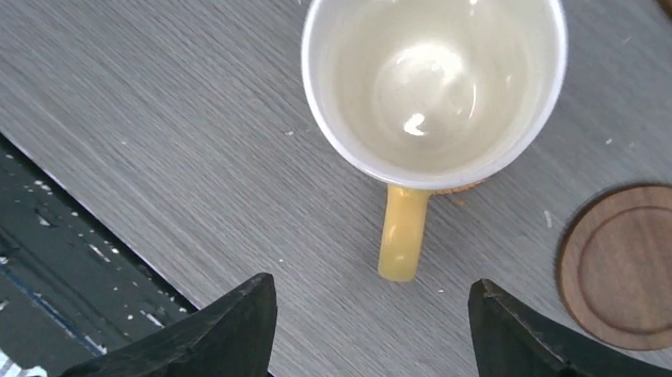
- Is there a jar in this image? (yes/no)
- no
